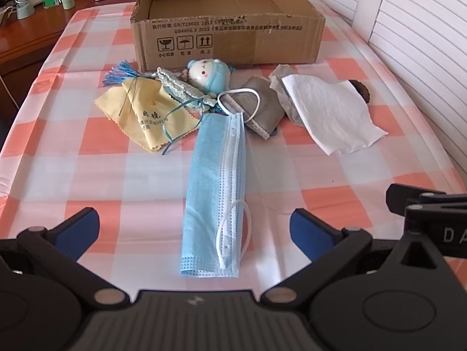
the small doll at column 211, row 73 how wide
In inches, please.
Just about 1.9 inches.
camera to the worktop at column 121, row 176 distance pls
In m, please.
0.277 metres, roughly.
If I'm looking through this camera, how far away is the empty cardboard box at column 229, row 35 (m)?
I'd estimate 0.350 metres.
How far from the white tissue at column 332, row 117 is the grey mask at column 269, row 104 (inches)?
2.9 inches or so.
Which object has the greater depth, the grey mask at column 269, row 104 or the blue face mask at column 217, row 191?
The grey mask is deeper.
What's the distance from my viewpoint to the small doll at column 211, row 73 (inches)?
Its depth is about 12.6 inches.
